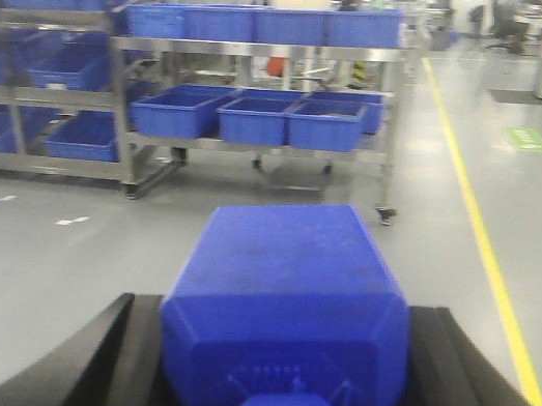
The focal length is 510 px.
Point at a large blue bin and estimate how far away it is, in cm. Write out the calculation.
Position in the image: (285, 305)
Edges: (163, 343), (406, 343)
Apparent size = 406 − 163 = 243 px
Real size ≈ 4.3 cm
Depth = focal length × real size ÷ apparent size = 510 × 4.3 ÷ 243 = 9.0 cm
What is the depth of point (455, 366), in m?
0.09
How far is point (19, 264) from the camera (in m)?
2.11
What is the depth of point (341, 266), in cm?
10.0
